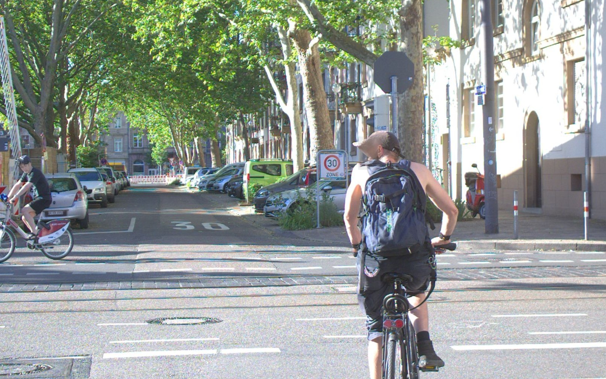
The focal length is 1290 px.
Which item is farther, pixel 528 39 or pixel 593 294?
pixel 528 39

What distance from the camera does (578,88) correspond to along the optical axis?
32.9m

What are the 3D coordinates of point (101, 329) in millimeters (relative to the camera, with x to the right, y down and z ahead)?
(-1988, 1368, 12717)

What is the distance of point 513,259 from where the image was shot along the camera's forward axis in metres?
22.8

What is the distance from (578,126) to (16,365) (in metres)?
24.3

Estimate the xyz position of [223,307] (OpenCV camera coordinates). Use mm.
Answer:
(-924, 1372, 15127)

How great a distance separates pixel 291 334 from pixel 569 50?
22.7 meters

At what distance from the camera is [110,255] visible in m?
24.7

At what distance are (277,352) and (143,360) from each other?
1.16 m

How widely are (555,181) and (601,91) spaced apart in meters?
4.33

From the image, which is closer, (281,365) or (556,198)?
(281,365)

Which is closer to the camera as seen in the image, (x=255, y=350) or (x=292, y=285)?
(x=255, y=350)

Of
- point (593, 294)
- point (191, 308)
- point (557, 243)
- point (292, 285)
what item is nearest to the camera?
point (191, 308)

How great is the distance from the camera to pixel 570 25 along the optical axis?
33.3 m

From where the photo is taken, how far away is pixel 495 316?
13704 mm

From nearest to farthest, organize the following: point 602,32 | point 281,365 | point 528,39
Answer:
1. point 281,365
2. point 602,32
3. point 528,39

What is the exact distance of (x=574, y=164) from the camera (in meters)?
33.3

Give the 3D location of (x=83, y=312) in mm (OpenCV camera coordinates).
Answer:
(-2484, 1387, 14633)

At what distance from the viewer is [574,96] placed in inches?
1308

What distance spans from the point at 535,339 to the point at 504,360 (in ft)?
4.25

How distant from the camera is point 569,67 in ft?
110

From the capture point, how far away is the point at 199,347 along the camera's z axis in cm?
1145

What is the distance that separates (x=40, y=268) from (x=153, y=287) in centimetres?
422
